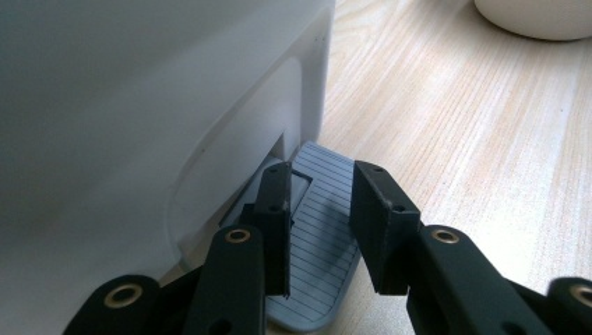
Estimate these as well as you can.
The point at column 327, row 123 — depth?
15.9 centimeters
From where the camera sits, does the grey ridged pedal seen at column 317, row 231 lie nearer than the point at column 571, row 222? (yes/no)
yes
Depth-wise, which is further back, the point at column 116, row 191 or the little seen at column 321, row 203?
the little seen at column 321, row 203
